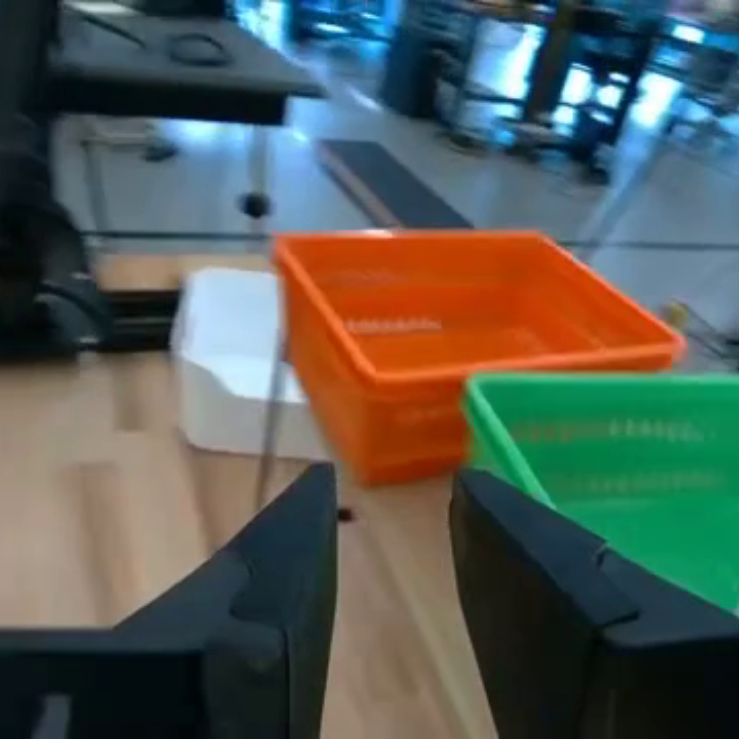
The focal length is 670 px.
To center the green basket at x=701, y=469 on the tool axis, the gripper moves 5.4 inches to the right and 3.0 inches down.
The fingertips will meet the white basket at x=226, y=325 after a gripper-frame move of 4.1 inches to the left, 3.8 inches down and 16.7 inches forward.
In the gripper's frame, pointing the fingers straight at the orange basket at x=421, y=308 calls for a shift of 1.2 inches to the right and 1.4 inches down.
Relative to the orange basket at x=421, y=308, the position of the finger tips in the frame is lower.
